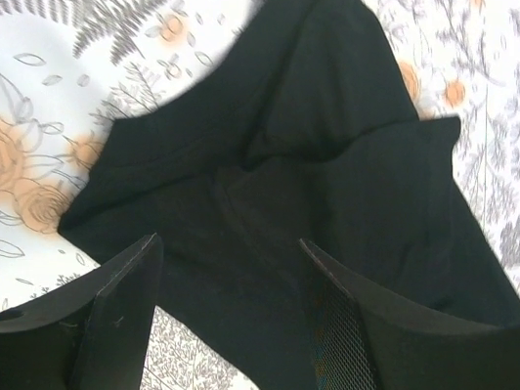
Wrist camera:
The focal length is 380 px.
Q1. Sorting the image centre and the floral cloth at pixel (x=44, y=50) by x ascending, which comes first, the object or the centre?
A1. the object

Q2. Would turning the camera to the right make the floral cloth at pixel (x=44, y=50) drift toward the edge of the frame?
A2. yes

